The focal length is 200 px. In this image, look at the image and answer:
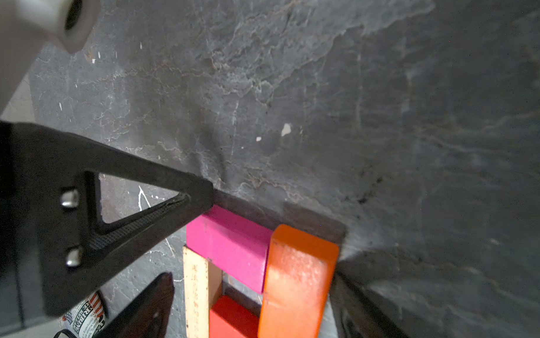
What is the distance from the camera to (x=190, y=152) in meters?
0.13

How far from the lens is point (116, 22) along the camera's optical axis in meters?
0.15

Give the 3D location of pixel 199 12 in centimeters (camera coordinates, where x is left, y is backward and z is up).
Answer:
(4.1, -11.1, 8.3)

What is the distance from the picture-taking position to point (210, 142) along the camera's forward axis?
12.3cm

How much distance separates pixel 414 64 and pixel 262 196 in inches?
3.21

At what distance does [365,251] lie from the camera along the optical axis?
0.09m

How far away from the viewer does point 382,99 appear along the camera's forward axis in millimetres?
78

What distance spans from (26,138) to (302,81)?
0.10 meters

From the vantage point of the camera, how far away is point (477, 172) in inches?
2.73

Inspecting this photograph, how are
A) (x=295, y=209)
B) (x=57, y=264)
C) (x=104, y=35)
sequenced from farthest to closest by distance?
1. (x=104, y=35)
2. (x=295, y=209)
3. (x=57, y=264)

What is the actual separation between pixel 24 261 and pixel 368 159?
126 millimetres

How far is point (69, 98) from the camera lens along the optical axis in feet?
0.73

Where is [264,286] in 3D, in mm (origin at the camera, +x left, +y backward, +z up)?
(3, -101, -56)

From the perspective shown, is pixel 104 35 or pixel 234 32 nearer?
pixel 234 32

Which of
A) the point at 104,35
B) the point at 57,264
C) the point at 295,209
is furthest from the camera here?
the point at 104,35

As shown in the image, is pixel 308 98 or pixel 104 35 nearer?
pixel 308 98

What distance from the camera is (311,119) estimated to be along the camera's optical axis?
9.1 cm

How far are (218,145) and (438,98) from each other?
0.332ft

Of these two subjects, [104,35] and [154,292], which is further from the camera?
[104,35]

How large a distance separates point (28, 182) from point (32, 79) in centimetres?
40.6

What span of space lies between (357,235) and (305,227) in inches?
0.93

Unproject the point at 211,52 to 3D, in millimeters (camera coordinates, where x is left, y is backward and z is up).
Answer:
(34, -111, 62)

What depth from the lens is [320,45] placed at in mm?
84
